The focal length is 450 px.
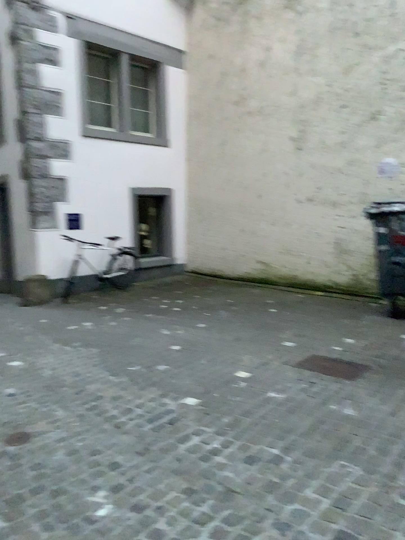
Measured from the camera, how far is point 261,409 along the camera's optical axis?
119 inches

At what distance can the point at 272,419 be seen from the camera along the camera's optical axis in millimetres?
2871

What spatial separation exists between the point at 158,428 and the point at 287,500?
996 mm

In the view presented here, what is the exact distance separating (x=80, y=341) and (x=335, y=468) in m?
3.21

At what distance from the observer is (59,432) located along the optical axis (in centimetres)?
283

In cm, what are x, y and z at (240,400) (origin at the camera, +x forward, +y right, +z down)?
(317, 28, 97)

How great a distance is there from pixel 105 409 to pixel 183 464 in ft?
3.02

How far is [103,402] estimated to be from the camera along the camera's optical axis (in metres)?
3.26

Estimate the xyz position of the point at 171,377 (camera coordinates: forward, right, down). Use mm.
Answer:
(3678, -254, 936)

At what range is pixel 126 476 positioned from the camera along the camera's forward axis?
233 centimetres

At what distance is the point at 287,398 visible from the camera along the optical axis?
10.3 ft

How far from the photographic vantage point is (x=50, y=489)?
2.23 metres

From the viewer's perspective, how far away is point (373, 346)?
4.14 meters

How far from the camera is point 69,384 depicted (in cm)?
366

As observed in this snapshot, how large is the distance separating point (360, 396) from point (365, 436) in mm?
520

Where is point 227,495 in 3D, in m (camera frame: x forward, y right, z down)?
(2.17, 0.13, 1.13)
